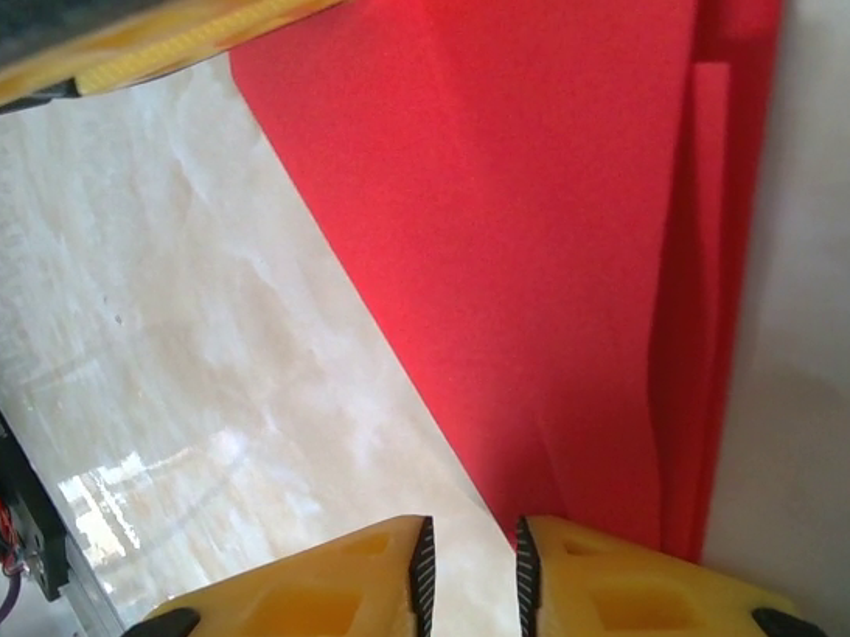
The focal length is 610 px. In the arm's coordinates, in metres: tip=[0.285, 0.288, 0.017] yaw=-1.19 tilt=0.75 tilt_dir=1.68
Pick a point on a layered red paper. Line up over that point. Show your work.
Layered red paper: at (516, 135)
Where the gripper would land: (504, 526)
Error right in the picture: about 0.003 m
Error up in the picture: about 0.060 m
Picture right, in the arm's axes = (cos(yaw), sin(yaw)) = (cos(-1.19), sin(-1.19)) = (0.372, -0.928)
Picture up, in the arm's axes = (-sin(yaw), cos(yaw)) = (0.928, 0.372)
Move = error right * picture right + error up * picture up = 0.003 * (0.372, -0.928) + 0.060 * (0.928, 0.372) = (0.057, 0.020) m
New position = tip + move = (0.285, 0.288) + (0.057, 0.020) = (0.342, 0.308) m
Distance to move = sqrt(0.057^2 + 0.020^2) = 0.060 m
Lined up before moving (within 0.02 m)? 0.060 >= 0.02, so no
